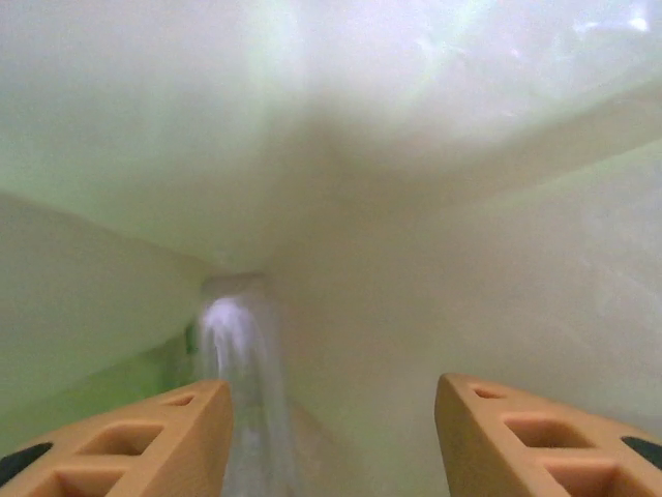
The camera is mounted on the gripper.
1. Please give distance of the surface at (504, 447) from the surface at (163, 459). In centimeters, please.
That's roughly 5.1cm.
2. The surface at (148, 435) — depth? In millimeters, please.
Maybe 71mm.
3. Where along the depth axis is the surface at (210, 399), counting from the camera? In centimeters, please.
Looks like 8.0cm.
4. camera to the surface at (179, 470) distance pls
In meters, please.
Roughly 0.065m.
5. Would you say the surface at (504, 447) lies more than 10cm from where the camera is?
nope
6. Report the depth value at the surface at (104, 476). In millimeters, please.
58mm or so.
